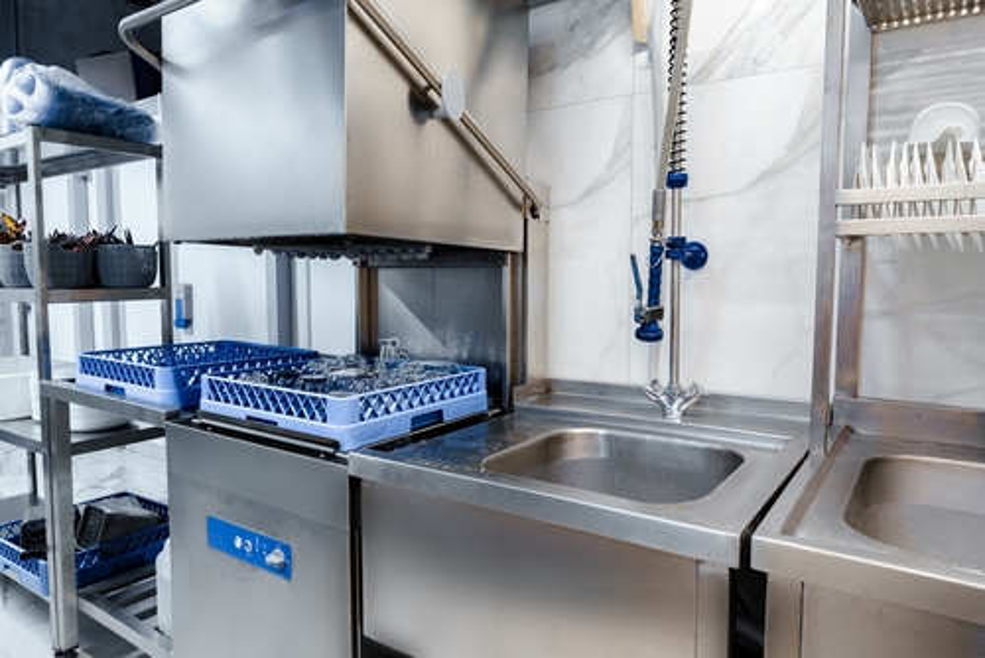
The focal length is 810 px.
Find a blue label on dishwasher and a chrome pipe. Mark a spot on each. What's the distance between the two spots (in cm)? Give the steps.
Blue label on dishwasher: pixel (251, 546), depth ≈ 171.3 cm
Chrome pipe: pixel (674, 288), depth ≈ 190.7 cm
Offset across the image ≈ 109.3 cm
Depth offset = 190.7 - 171.3 = 19.4 cm
Total distance = √(offset across the image² + depth offset²) = √(109.3² + 19.4²) = 111.0 cm
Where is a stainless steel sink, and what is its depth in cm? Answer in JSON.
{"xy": [621, 463], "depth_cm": 177.3}
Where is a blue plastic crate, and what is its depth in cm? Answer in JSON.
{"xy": [349, 410], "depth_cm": 159.3}
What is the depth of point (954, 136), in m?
1.572
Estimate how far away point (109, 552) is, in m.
2.582
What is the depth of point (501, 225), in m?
1.921
